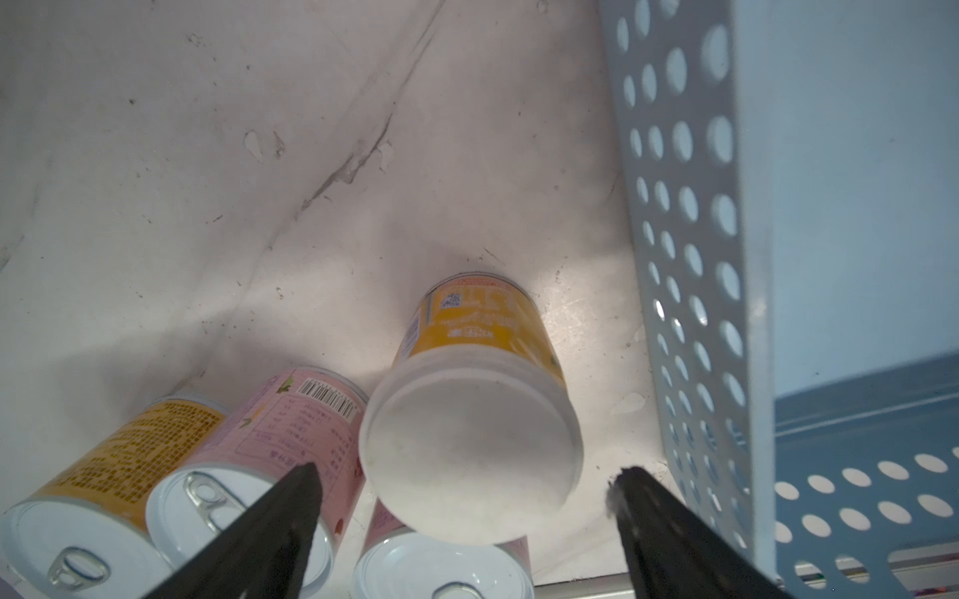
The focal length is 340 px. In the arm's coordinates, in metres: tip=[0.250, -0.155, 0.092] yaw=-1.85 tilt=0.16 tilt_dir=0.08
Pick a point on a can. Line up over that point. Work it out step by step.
Can: pixel (78, 547)
Where the gripper would land: (472, 478)
Error right in the image ≈ -0.171 m
Error up in the image ≈ -0.065 m
Image right, in the arm's axes = (cos(yaw), sin(yaw)) = (cos(-1.85), sin(-1.85)) = (-0.276, -0.961)
Image up, in the arm's axes = (-sin(yaw), cos(yaw)) = (0.961, -0.276)
Move = error right × image right + error up × image up = -0.171 × (-0.276, -0.961) + (-0.065) × (0.961, -0.276) = (-0.015, 0.182) m
New position = tip + move = (0.250, -0.155) + (-0.015, 0.182) = (0.235, 0.027) m
Length of the move = √((-0.015)² + 0.182²) = 0.183 m
Lined up to begin with (within 0.02 m)? 0.183 ≥ 0.02, so no
